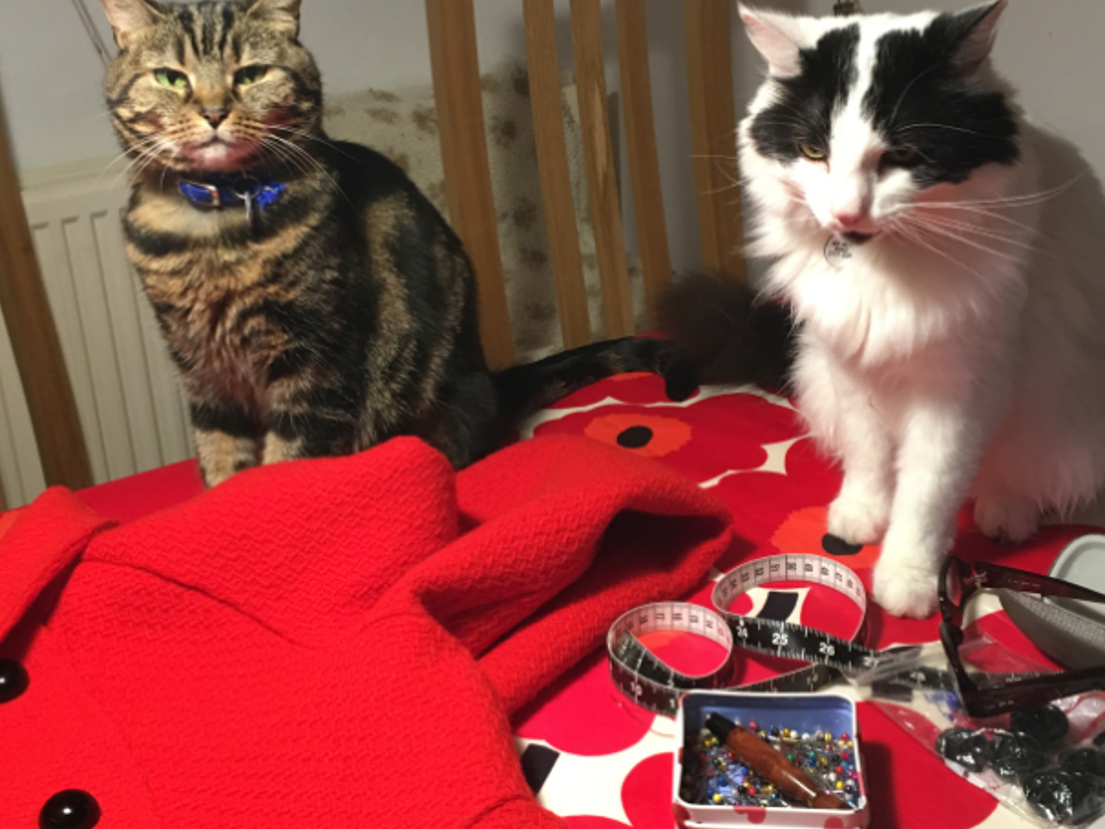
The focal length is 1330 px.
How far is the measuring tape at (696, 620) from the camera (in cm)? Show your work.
Opposite edges: (608, 656), (866, 604)
True size ≈ 18.3 cm
Size in pixels = √((866 − 608)² + (656 − 604)²) = 263 px
Distance from the camera = focal length × true size / size in pixels = 1330 × 18.3 / 263 = 92.5 cm
